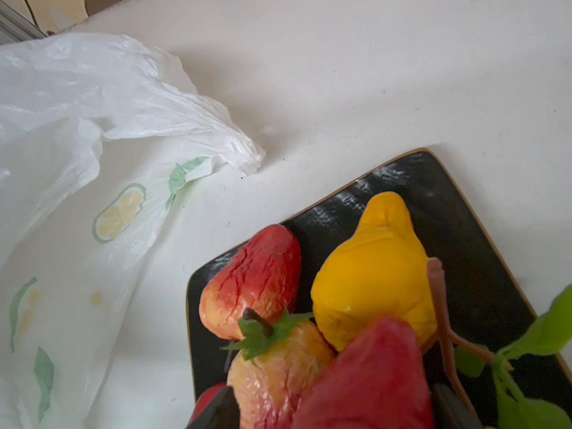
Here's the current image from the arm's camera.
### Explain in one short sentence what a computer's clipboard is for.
It temporarily holds copied or cut data so that it can be pasted elsewhere.

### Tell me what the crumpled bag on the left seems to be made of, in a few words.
Thin, translucent plastic

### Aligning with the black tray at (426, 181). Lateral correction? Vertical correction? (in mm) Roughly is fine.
62mm right, 38mm up

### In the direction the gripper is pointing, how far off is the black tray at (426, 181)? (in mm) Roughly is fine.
116mm

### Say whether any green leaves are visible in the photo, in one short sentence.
Yes, there are green leaves in view.

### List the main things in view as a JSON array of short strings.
["white plastic bag", "black plate", "yellow pear-shaped fruit", "red fruits", "yellow and red fruit with a leafy top", "brown stem with green leaves", "white surface"]

